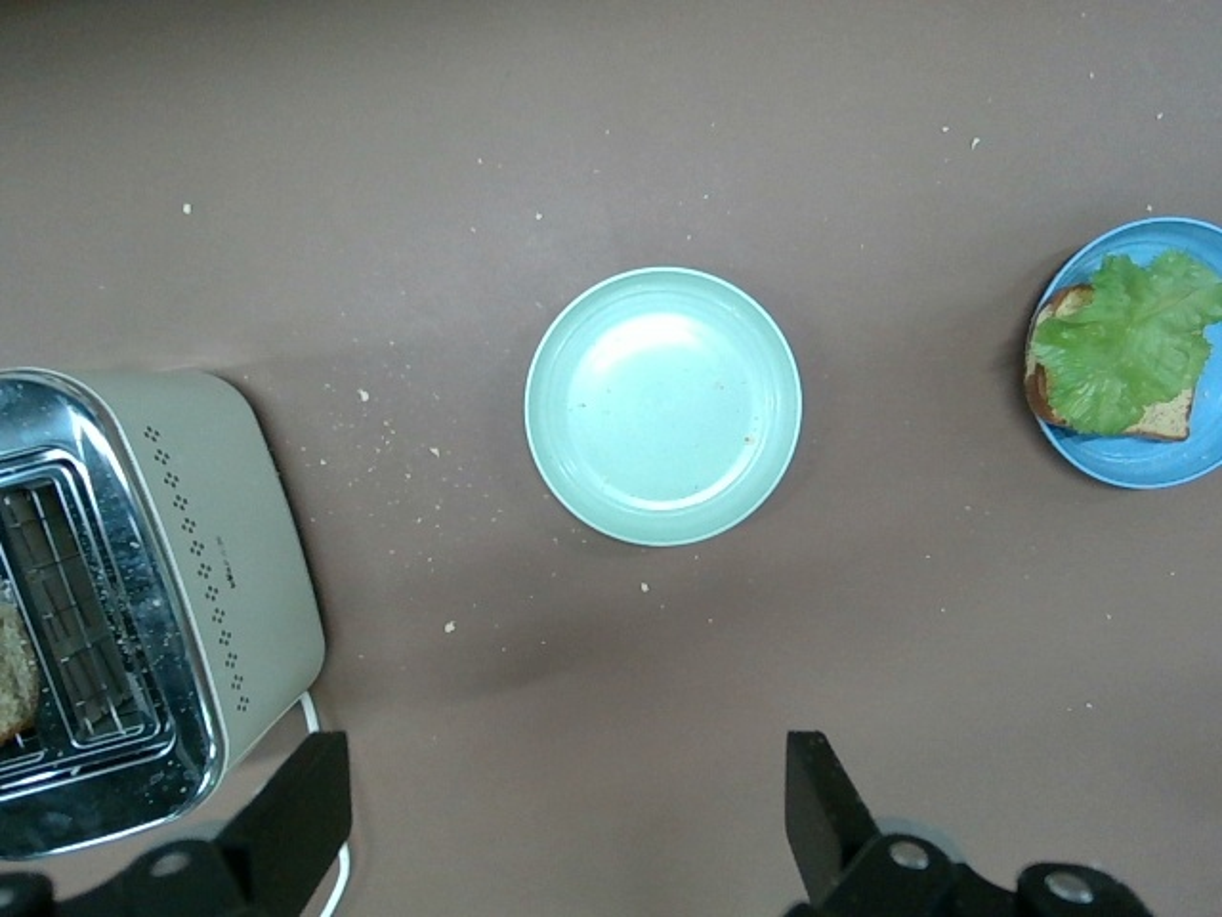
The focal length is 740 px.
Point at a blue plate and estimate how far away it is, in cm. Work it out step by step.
Location: (663, 390)
Opposite edges: (565, 504), (761, 308)
Span in pixels = sqrt((761 - 565)^2 + (504 - 308)^2) = 277 px
True span ≈ 19.8 cm
Depth = focal length * true span / span in pixels = 740 * 19.8 / 277 = 52.9 cm
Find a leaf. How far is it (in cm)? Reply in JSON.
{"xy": [1117, 358], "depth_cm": 50.6}
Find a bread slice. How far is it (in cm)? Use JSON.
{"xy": [1165, 421], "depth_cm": 54.1}
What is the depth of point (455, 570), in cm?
55.9
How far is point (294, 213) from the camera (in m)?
0.522
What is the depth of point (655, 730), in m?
0.581
